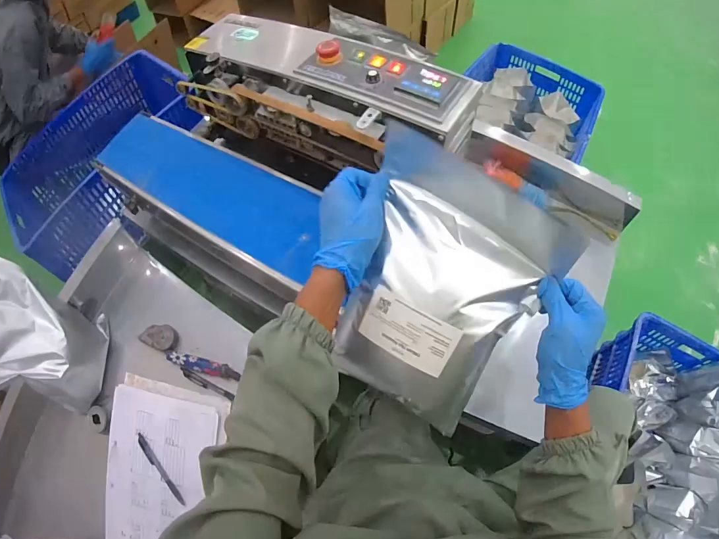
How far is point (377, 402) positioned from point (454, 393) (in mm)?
332

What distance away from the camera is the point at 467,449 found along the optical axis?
0.94m

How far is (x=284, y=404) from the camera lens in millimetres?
355

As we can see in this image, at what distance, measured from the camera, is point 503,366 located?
0.62m

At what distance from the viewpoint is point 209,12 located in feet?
5.22

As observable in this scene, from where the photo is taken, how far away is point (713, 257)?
1.08 meters

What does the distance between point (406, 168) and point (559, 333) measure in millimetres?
228

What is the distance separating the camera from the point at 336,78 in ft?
1.78

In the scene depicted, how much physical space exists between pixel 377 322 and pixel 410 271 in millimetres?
64

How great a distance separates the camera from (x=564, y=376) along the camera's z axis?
343 millimetres

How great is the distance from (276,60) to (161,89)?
600mm

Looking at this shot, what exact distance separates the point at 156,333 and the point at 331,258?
45.0 cm

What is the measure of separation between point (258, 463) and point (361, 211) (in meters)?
0.26

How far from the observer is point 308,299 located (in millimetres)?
385

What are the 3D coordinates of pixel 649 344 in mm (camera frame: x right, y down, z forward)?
(675, 184, 764)

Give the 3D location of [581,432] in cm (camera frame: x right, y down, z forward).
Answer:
(21.6, 16.7, 33.7)

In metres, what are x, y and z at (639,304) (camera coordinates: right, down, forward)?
(0.955, 0.125, 1.147)

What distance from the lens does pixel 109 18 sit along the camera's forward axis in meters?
0.98

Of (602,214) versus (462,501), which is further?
(602,214)

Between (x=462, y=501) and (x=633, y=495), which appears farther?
(x=633, y=495)
